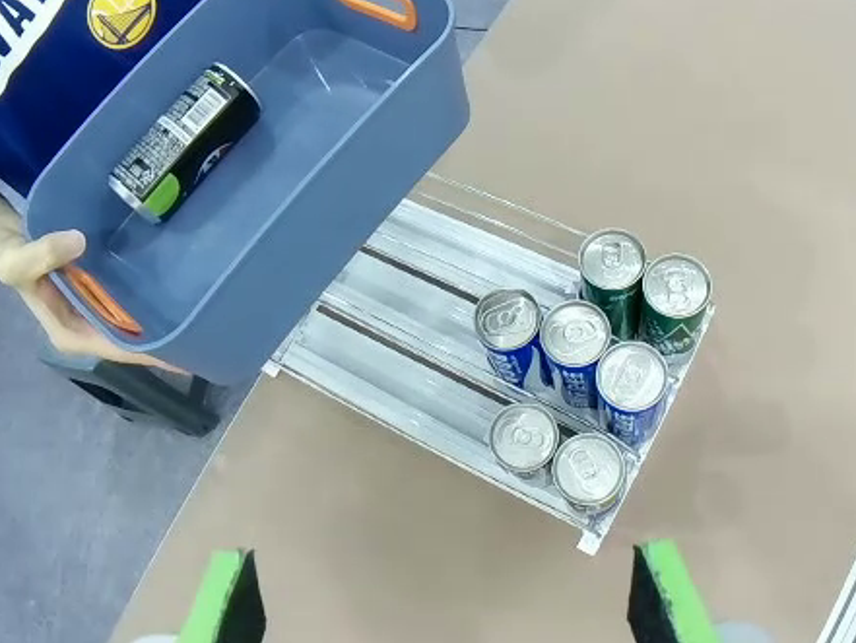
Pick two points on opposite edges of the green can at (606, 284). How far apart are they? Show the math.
Physical size ≈ 4.4 cm
Opposite edges: (581, 284), (639, 284)
Size in pixels = 639 - 581 = 58 px
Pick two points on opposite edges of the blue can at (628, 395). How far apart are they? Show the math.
Physical size ≈ 4.7 cm
Opposite edges: (600, 395), (666, 395)
Size in pixels = 666 - 600 = 66 px
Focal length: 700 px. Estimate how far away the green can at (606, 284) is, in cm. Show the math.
Distance from the camera = focal length * physical size / size in pixels = 700 * 4.4 / 58 = 53.1 cm
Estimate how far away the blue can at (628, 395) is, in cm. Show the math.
Distance from the camera = focal length * physical size / size in pixels = 700 * 4.7 / 66 = 49.8 cm
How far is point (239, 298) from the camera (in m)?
0.371
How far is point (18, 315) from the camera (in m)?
1.980
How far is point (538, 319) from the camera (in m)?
0.516
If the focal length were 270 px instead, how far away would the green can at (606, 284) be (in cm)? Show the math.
Distance from the camera = focal length * physical size / size in pixels = 270 * 4.4 / 58 = 20.5 cm
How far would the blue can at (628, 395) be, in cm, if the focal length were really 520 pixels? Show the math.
Distance from the camera = focal length * physical size / size in pixels = 520 * 4.7 / 66 = 37.0 cm
